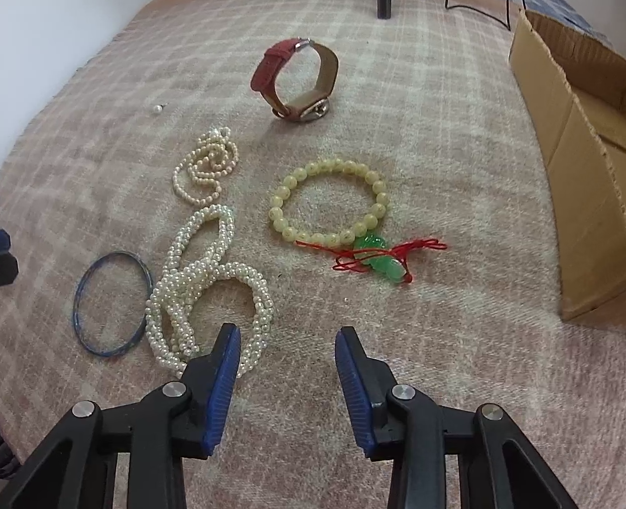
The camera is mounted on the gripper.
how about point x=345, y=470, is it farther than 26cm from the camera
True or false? False
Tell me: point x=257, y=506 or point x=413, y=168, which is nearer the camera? Out of point x=257, y=506 and point x=413, y=168, closest to the camera is point x=257, y=506.
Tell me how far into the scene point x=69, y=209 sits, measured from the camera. The depth of point x=69, y=209 is 19.9cm.
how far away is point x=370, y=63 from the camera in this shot Seen from the camera, point x=370, y=63 lies at a depth of 22.7cm.
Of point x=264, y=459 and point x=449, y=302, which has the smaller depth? Out of point x=264, y=459 and point x=449, y=302, closest to the camera is point x=264, y=459.
